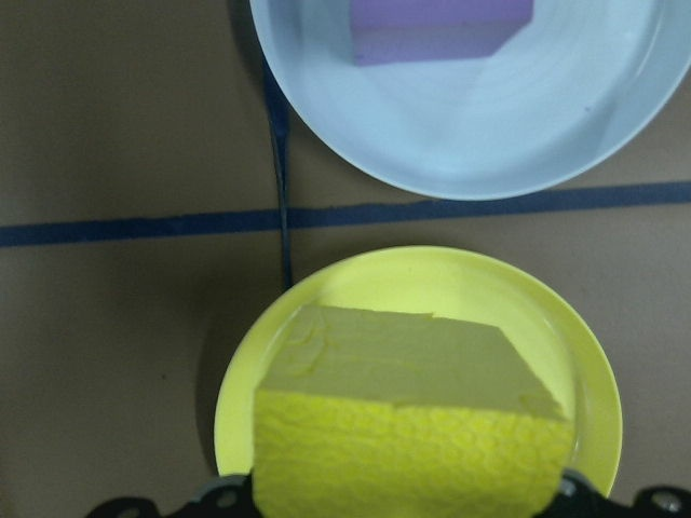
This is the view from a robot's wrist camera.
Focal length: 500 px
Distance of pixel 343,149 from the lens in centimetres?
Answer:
21.0 cm
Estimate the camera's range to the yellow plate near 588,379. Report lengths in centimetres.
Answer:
23.4 cm
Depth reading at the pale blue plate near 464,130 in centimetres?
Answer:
21.9 cm
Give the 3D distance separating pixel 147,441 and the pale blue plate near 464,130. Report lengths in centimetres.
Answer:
21.8 cm
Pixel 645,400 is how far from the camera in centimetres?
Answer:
24.4 cm
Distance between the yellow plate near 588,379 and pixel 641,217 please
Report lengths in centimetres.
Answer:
7.9 cm
